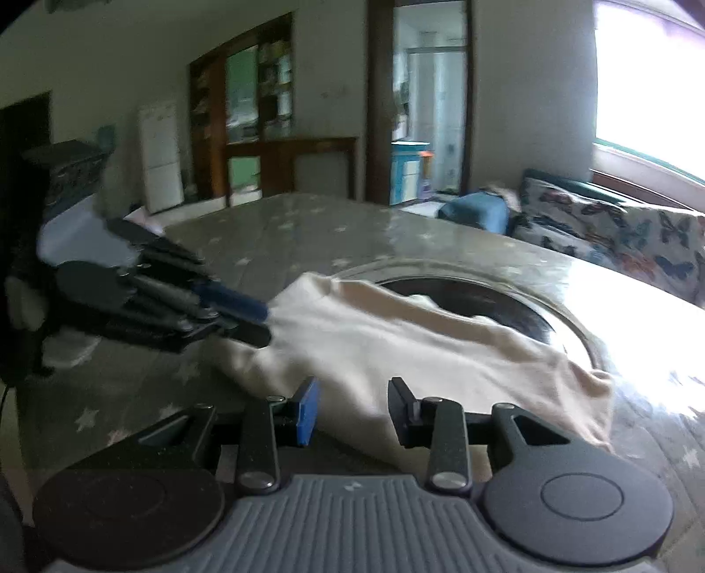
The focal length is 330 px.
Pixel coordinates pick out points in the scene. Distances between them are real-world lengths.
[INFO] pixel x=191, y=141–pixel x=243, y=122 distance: 0.81 m
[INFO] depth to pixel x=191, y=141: 3.81 m
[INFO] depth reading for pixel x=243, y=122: 3.79 m
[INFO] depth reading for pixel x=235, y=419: 0.09 m
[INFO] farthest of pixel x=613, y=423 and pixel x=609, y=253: pixel x=609, y=253
